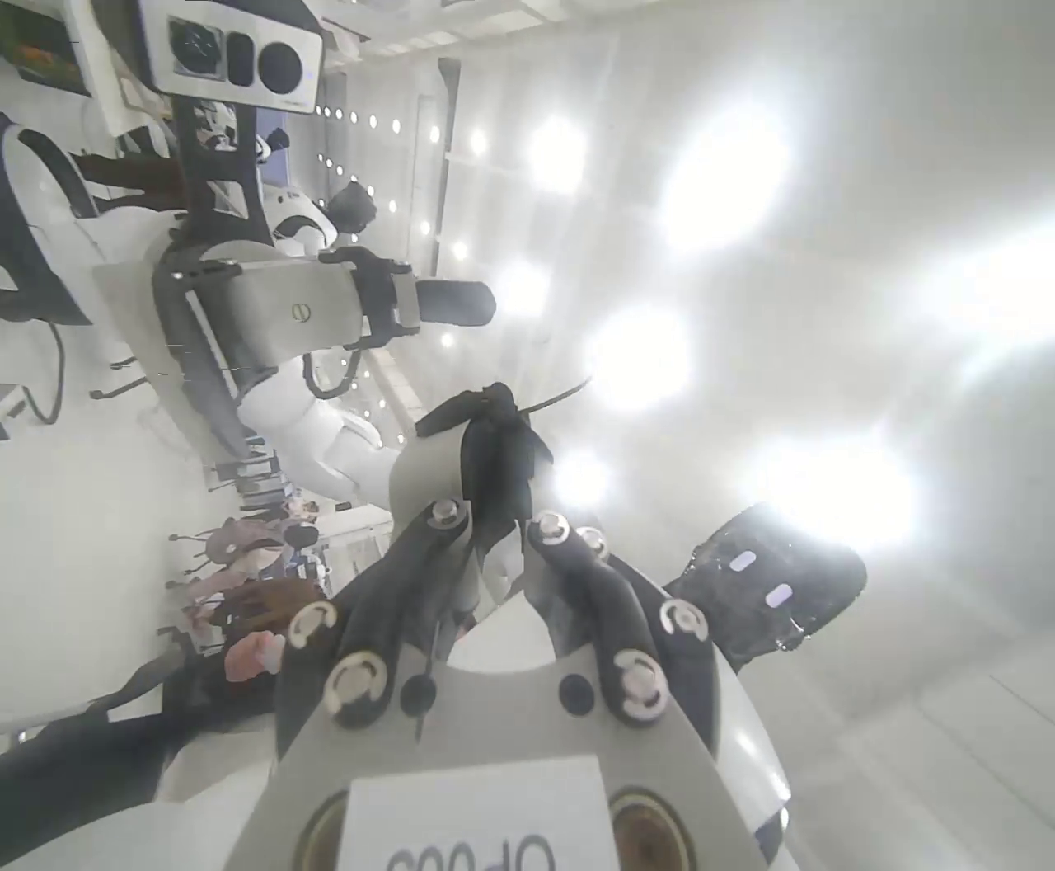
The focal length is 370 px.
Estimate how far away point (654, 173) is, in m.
3.473
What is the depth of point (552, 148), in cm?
431.0
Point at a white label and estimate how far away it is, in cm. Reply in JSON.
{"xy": [481, 812], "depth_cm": 4.6}
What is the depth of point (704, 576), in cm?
49.2
